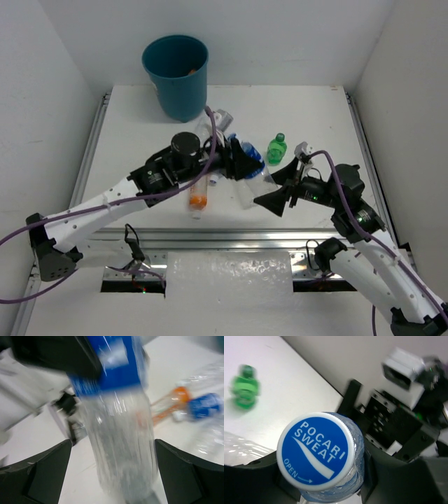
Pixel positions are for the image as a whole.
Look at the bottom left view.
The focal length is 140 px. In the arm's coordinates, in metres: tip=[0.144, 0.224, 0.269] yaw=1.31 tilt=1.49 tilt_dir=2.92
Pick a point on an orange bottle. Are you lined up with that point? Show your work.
Orange bottle: pixel (168, 404)
Going straight down, the gripper lands at: (157, 488)
Error right in the picture ≈ 0.083 m
Error up in the picture ≈ 0.221 m
Picture right, in the arm's axes = (cos(yaw), sin(yaw)) = (cos(1.31), sin(1.31)) = (0.258, 0.966)
Picture up, in the arm's axes = (-sin(yaw), cos(yaw)) = (-0.966, 0.258)
Move = error right * picture right + error up * picture up = 0.083 * (0.258, 0.966) + 0.221 * (-0.966, 0.258) = (-0.192, 0.137) m
Target = tip + move = (0.144, 0.224) + (-0.192, 0.137) = (-0.048, 0.361) m
Distance to move = sqrt((-0.192)^2 + 0.137^2) = 0.236 m
Lined up (within 0.02 m)? 0.236 >= 0.02, so no
